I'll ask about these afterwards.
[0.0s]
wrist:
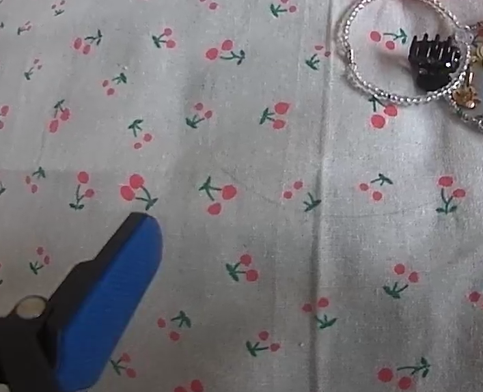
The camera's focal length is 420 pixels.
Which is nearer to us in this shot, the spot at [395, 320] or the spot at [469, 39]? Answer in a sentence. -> The spot at [395, 320] is closer.
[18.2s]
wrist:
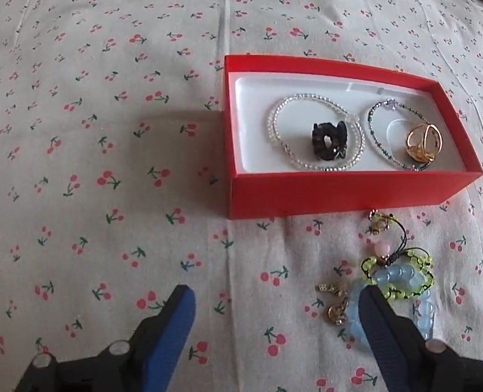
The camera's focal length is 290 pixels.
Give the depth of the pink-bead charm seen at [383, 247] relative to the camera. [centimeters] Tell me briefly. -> Maybe 18.2 cm.
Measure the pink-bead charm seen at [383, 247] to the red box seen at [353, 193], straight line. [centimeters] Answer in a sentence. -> It's about 5.4 cm.
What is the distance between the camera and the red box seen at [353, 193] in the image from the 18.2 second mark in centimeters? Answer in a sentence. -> The camera is 16.3 cm from the red box seen at [353, 193] in the image from the 18.2 second mark.
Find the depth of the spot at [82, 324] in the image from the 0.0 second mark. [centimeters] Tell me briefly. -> Depth: 7.9 cm.
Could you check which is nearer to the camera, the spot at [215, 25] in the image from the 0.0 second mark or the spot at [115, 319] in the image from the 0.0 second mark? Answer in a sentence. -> It's the spot at [115, 319] in the image from the 0.0 second mark.
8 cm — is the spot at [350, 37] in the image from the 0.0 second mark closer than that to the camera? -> Nope
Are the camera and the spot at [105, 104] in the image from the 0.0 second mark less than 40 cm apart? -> Yep
